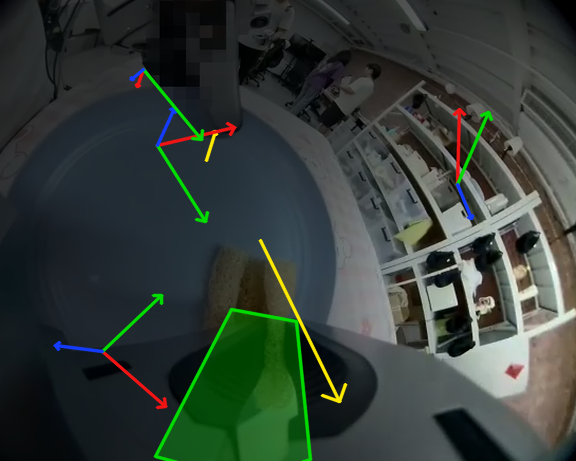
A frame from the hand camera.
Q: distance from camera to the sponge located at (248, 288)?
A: The camera is 11.2 cm from the sponge located at (248, 288).
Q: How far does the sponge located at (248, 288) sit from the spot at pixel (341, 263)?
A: It's about 16.3 cm.
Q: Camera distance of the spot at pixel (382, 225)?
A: Roughly 162.5 cm.
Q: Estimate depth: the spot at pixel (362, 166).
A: Depth: 204.0 cm.
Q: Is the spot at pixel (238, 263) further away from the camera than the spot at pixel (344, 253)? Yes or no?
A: No.
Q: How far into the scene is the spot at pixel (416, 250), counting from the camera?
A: Depth: 143.2 cm.
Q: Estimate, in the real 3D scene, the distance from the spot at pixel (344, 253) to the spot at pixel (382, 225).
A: About 167.3 cm apart.
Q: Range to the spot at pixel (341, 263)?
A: About 23.0 cm from the camera.
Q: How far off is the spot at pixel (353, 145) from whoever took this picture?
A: It's about 220.6 cm away.
